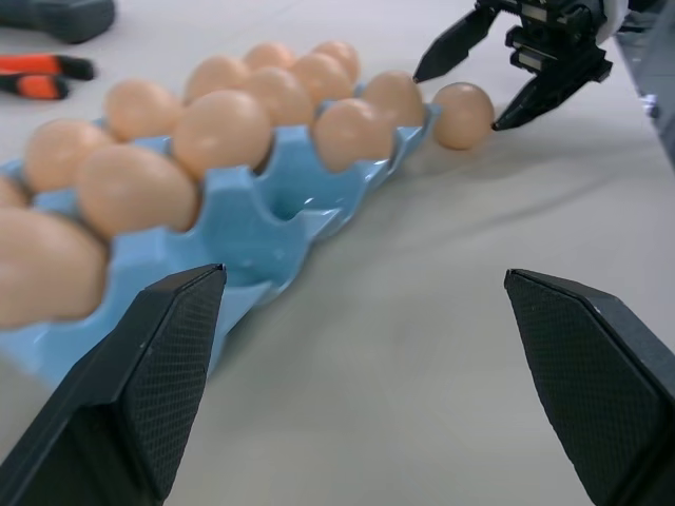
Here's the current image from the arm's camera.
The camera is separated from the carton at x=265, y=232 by 0.182 m.
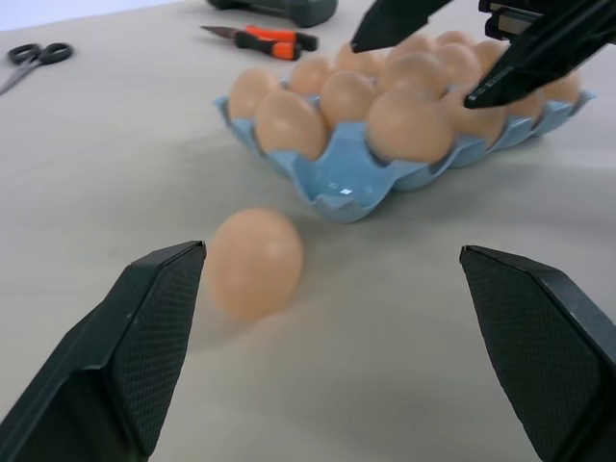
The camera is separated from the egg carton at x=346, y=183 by 0.213 m.
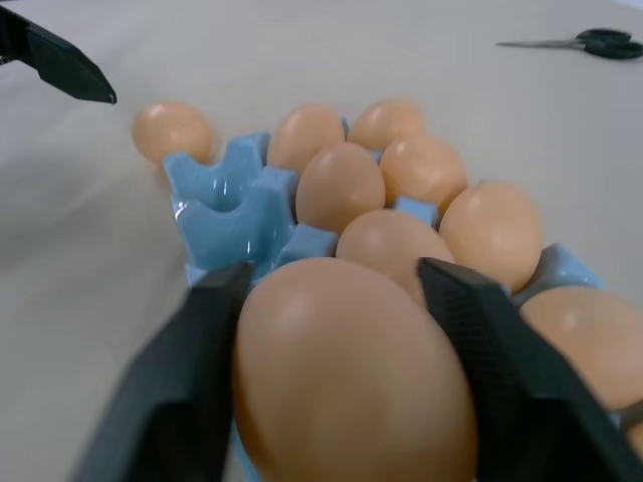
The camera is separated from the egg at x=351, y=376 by 0.063 m.
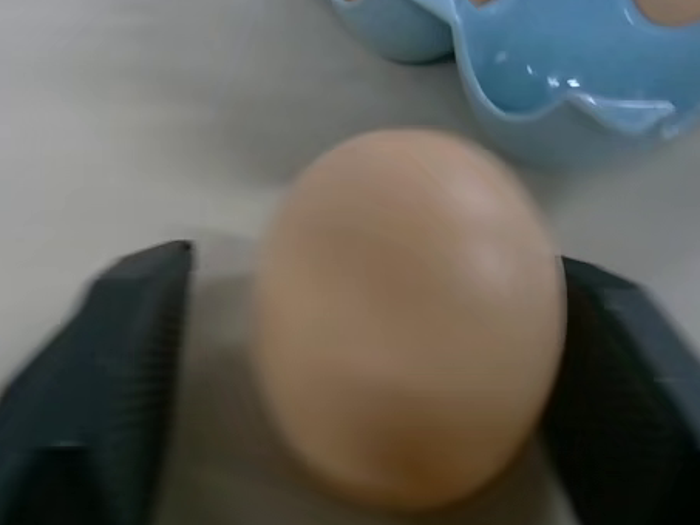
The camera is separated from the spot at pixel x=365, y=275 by 0.072 m.
